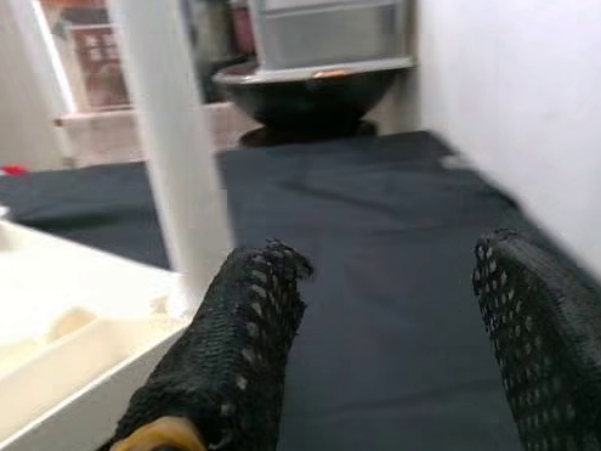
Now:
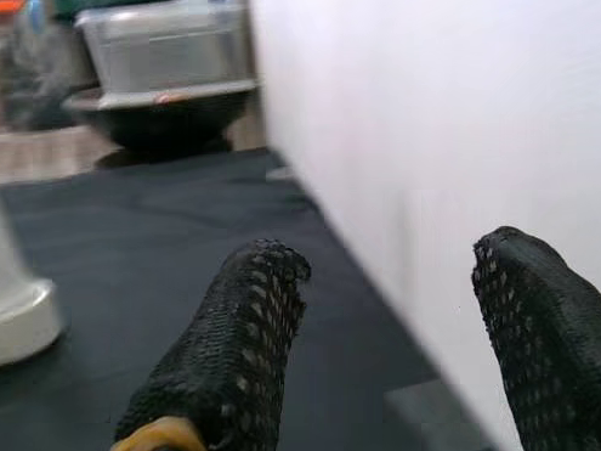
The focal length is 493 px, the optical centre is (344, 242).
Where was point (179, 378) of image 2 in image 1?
on the gripper
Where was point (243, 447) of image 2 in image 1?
on the gripper
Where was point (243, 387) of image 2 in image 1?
on the gripper
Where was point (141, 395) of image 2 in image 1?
on the gripper
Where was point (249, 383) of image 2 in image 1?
on the gripper
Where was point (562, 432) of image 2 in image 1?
on the gripper
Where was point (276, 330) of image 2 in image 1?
on the gripper
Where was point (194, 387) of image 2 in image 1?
on the gripper
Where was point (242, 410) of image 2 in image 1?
on the gripper
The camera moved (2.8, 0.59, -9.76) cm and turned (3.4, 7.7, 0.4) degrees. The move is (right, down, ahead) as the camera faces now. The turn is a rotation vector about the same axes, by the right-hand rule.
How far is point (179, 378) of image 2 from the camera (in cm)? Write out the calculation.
Same point in image 1: it moves with the camera, so can't triangulate
Estimated depth ≈ 6.1 cm
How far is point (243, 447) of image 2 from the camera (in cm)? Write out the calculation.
Same point in image 1: it moves with the camera, so can't triangulate
Estimated depth ≈ 6.2 cm
